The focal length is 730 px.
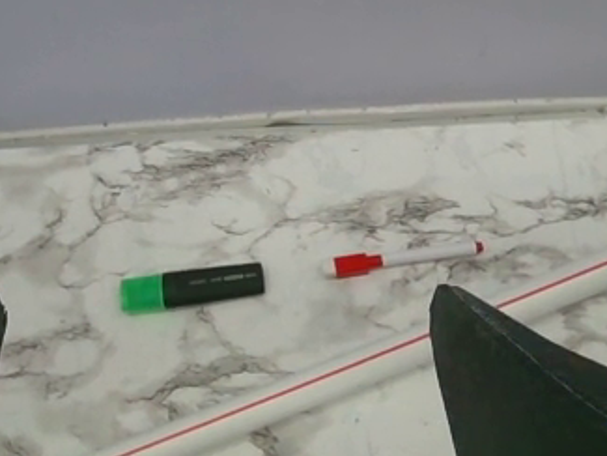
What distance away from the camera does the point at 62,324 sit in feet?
1.761

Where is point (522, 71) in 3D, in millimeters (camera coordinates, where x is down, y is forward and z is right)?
(-118, 562, 164)

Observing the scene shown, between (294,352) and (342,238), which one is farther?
(342,238)

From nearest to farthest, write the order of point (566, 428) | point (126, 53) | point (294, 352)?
point (566, 428) < point (294, 352) < point (126, 53)

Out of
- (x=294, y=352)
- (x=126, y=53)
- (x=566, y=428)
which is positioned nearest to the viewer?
(x=566, y=428)

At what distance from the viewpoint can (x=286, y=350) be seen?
0.511 metres

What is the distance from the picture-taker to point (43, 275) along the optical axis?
1.828 feet

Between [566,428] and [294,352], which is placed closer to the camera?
[566,428]

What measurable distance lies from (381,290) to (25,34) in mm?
323

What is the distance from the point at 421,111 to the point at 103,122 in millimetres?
268

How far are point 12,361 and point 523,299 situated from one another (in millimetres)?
368

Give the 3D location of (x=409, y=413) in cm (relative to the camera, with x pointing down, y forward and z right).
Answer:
(12.0, 48.3, 6.8)

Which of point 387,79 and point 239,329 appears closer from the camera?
point 239,329

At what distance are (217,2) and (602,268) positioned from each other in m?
0.321

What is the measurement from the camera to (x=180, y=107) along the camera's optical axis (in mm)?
602

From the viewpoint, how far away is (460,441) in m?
0.133

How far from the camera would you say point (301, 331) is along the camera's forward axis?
1.693 ft

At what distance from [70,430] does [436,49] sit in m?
0.377

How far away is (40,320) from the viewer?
1.769 feet

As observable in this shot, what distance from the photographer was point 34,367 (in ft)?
1.716

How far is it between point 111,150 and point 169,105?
0.062 meters

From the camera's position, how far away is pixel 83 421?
50.1cm

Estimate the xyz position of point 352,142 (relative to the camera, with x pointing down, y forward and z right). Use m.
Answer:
(-0.068, 0.585, 0.038)
